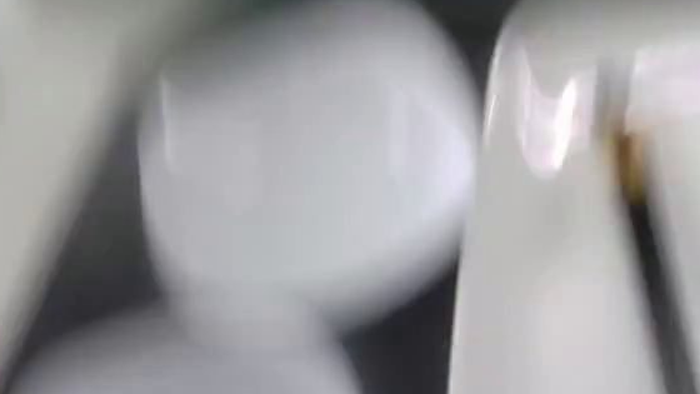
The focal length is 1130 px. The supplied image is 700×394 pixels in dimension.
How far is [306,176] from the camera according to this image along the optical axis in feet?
1.484

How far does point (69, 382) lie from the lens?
0.440 m

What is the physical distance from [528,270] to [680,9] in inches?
4.88

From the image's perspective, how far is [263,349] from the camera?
1.373 ft

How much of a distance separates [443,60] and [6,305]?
19.5 centimetres

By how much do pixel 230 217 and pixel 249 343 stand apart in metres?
0.054

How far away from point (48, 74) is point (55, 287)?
117 millimetres

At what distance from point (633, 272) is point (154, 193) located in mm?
190

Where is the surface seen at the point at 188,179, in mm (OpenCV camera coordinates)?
(-62, -7, 461)

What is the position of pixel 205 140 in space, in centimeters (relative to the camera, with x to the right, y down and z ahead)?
(-5.6, -2.2, 47.0)

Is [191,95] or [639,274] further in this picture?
[191,95]

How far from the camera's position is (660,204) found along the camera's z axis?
39.9cm

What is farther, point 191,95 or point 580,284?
point 191,95

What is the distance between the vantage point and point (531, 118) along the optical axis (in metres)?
0.428

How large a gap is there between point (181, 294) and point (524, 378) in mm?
136

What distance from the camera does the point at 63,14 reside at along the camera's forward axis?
0.545 m

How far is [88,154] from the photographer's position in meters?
0.506

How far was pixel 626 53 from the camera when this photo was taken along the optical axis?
1.410ft

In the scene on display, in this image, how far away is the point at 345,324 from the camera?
0.417m

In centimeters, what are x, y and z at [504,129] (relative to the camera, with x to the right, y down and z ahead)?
(5.8, -2.6, 42.7)

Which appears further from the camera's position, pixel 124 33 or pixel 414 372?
pixel 124 33
